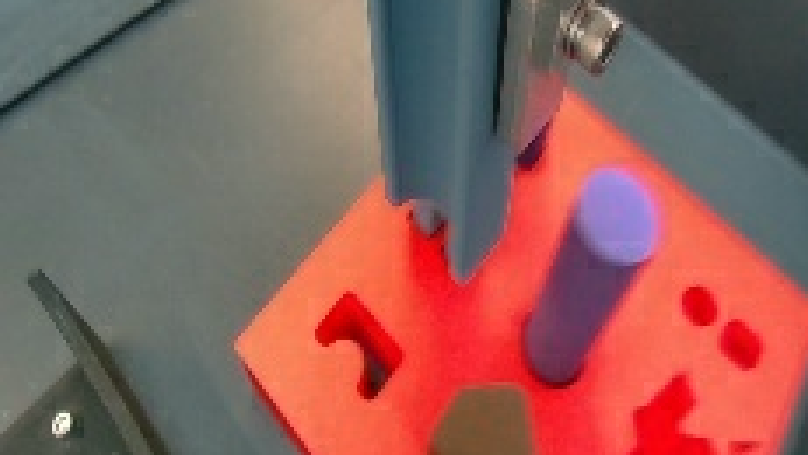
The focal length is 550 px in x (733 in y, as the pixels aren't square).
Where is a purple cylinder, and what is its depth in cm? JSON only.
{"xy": [613, 229], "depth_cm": 20.4}
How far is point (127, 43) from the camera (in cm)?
42.3
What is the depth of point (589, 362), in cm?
28.5
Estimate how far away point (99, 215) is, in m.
0.36
